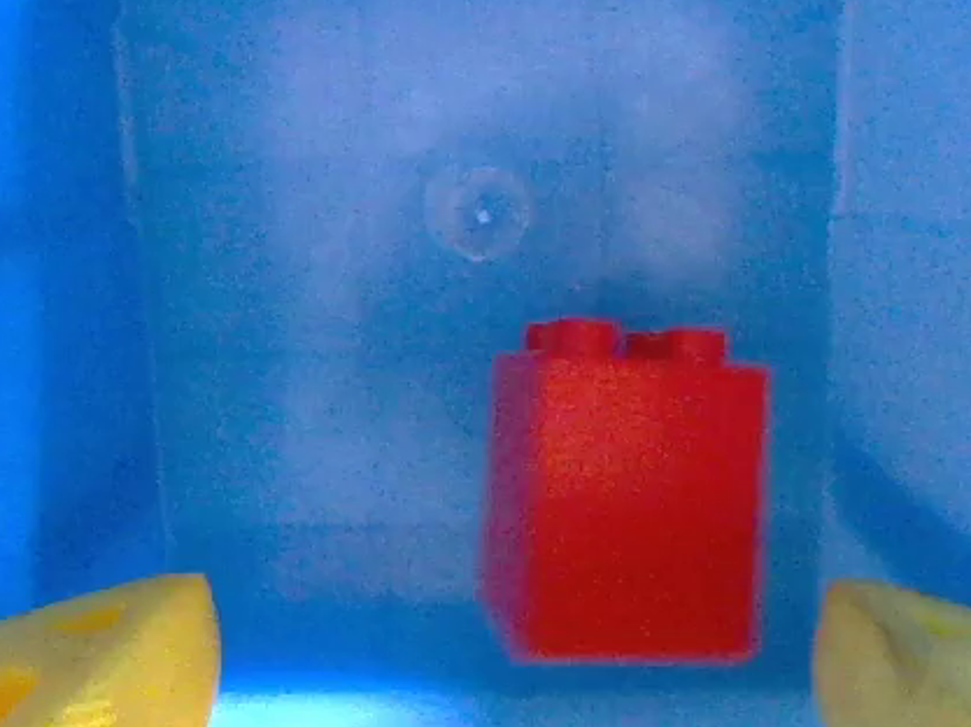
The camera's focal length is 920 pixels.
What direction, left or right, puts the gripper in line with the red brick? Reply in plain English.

Relative to the end effector, the red brick falls on the right.

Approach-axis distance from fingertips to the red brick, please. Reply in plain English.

Along the gripper's pointing direction, the red brick lies ahead of the fingertips by 3.4cm.

